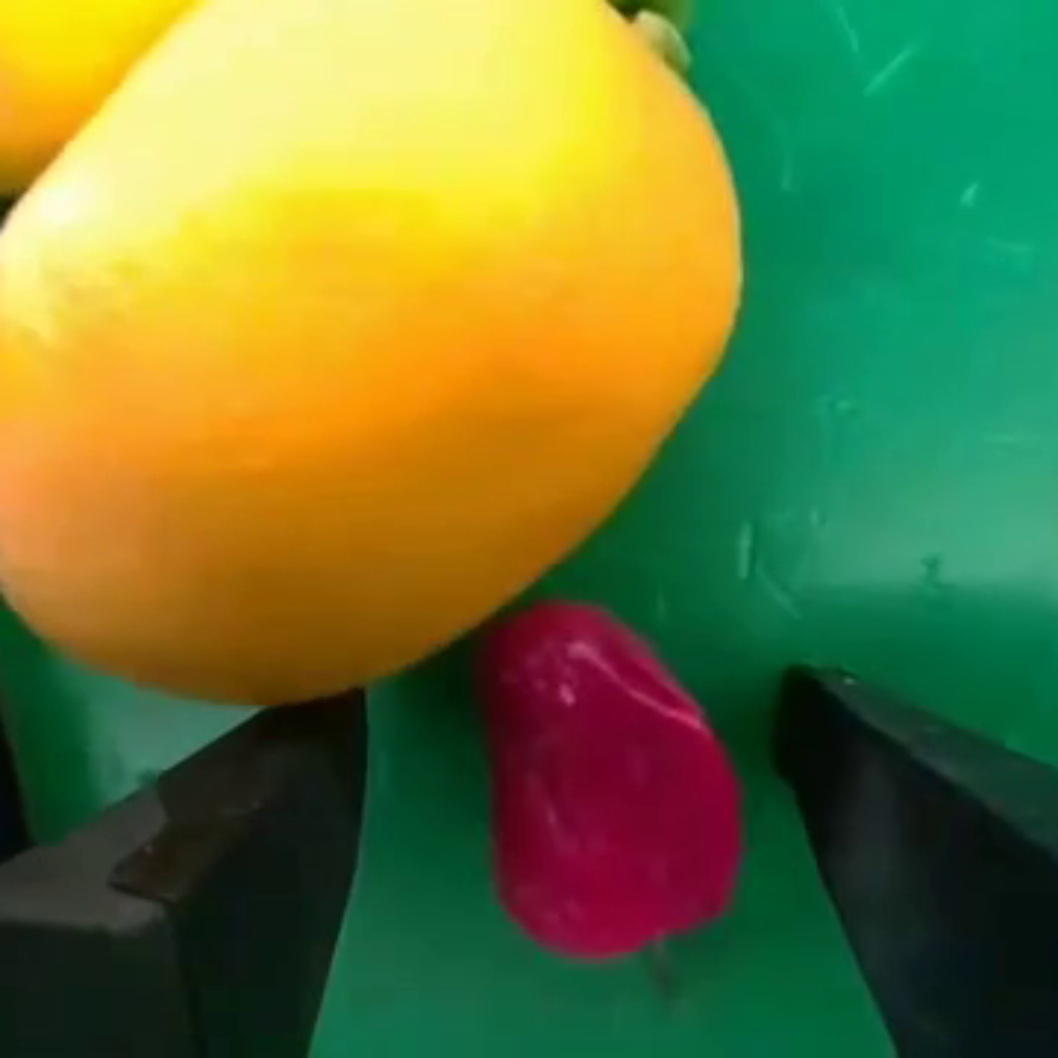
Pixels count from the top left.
What is the true 3D distance from the small red berry at (606,783) to the orange citrus at (342,324)? Answer: Around 51 mm
I'm curious how wide the small red berry is. Answer: Around 23 mm
The small red berry, length end to end? Answer: Around 33 mm
